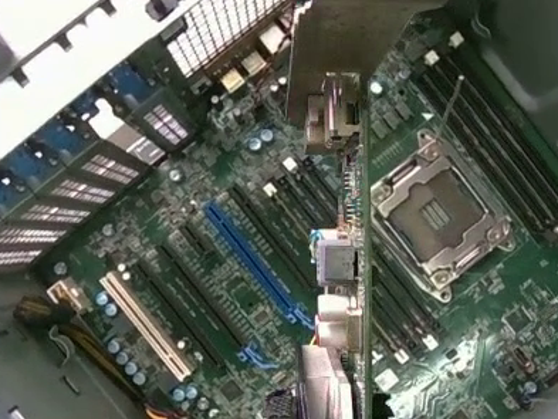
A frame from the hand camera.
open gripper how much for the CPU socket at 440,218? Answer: 8.5 centimetres
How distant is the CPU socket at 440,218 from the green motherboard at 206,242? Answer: 15.9 centimetres
